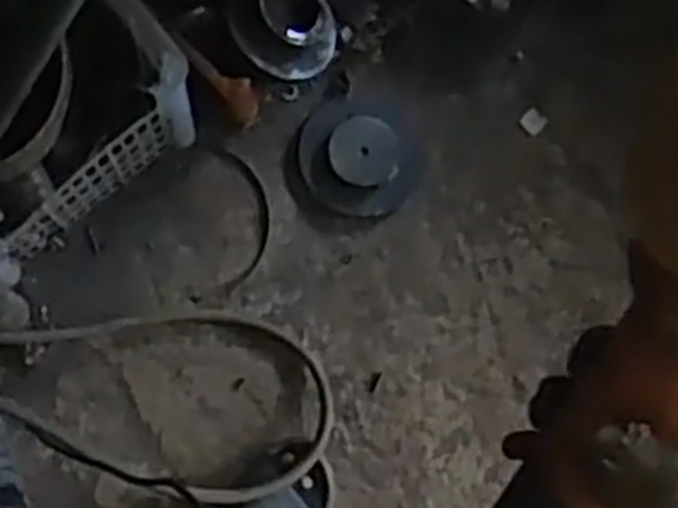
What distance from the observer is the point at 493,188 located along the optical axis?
127.1 cm

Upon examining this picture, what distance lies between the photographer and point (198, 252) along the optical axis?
1225 millimetres

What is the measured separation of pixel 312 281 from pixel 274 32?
29.8 centimetres

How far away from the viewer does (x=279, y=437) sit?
47.99 inches

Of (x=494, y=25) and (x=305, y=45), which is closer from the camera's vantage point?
(x=305, y=45)

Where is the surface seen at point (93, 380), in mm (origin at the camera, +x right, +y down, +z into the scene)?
(-280, 145, 1204)

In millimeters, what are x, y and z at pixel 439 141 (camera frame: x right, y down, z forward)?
(117, -133, 1258)

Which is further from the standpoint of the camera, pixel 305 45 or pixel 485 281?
pixel 485 281

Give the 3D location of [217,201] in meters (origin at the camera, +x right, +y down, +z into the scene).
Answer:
(-0.141, -0.061, 1.228)

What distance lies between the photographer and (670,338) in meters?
0.34

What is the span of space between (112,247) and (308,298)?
0.23 meters

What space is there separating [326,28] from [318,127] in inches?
5.06

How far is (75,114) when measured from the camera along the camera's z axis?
1111mm

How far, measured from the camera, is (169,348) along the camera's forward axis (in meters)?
1.21

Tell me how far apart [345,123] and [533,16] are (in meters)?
0.27

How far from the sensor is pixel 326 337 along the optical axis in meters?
1.23

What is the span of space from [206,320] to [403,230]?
252 millimetres

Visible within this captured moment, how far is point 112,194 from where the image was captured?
1.21 m

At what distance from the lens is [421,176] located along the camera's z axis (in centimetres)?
125.1

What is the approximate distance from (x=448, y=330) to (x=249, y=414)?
0.25 meters
